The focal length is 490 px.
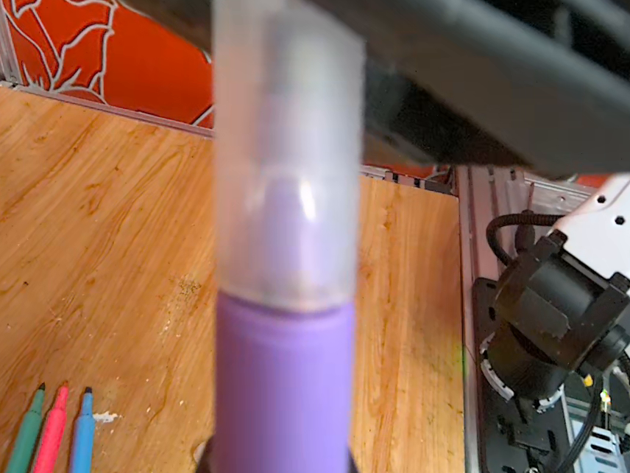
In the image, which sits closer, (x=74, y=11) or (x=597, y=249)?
(x=597, y=249)

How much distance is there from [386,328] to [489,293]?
0.399 ft

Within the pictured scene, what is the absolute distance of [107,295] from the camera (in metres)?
0.484

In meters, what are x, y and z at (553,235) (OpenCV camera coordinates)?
(0.176, -0.004, 0.394)

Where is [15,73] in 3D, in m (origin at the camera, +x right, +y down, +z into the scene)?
(-0.500, -0.254, 0.753)

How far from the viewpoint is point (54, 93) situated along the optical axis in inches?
30.58

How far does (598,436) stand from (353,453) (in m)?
0.215

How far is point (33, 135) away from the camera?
624mm

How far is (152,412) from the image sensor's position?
1.370 ft

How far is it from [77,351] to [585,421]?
43.2 cm

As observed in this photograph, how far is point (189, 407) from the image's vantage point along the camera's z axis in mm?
427

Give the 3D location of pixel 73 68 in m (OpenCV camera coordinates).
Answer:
(-0.392, -0.255, 0.740)

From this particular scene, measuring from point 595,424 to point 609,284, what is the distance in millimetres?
164

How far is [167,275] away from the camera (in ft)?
1.672

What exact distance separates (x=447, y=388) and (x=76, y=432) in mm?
317

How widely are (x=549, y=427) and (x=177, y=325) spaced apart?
13.17 inches

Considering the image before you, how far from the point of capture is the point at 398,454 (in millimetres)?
431

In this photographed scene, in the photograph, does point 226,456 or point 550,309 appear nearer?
point 226,456

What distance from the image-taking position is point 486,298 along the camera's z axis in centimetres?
54.6

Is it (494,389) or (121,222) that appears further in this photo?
(121,222)

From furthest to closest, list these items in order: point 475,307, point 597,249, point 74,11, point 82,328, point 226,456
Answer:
point 74,11 → point 475,307 → point 82,328 → point 597,249 → point 226,456

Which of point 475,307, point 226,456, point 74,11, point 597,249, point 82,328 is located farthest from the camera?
point 74,11

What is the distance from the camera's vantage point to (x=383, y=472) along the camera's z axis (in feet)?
1.376
